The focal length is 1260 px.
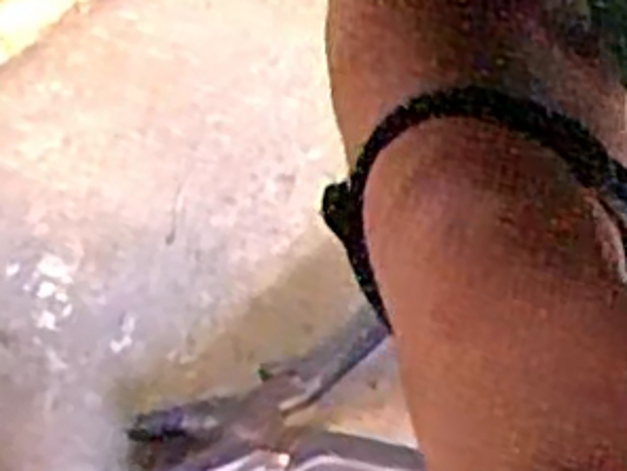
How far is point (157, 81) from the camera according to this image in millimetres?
648

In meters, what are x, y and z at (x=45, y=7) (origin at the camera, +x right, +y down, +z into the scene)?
(-0.133, -0.113, 0.632)

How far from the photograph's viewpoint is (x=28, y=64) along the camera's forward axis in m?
0.653

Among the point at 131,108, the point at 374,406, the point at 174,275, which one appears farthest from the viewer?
the point at 131,108

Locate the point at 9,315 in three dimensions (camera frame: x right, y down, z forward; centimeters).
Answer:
(-13.2, 3.5, 55.5)

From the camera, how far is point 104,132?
0.627 meters

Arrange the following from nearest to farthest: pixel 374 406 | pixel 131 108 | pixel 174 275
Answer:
1. pixel 374 406
2. pixel 174 275
3. pixel 131 108

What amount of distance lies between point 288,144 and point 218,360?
0.129 meters

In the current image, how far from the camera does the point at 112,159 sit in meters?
0.615

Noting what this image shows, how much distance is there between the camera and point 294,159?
0.617 metres

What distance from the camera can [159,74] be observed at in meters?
0.651

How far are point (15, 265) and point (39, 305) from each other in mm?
24

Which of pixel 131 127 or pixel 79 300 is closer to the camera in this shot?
pixel 79 300

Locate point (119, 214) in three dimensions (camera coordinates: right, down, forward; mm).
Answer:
(-91, -10, 595)

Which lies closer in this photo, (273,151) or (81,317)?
(81,317)

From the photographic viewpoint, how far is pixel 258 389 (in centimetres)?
52.5

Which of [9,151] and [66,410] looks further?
[9,151]

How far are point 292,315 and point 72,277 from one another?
10.1 centimetres

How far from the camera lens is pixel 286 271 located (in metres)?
0.573

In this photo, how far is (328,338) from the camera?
53.4 centimetres

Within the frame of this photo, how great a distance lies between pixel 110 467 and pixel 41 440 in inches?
1.25

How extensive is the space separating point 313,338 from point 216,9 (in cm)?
22.4

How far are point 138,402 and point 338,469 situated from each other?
9.1 cm
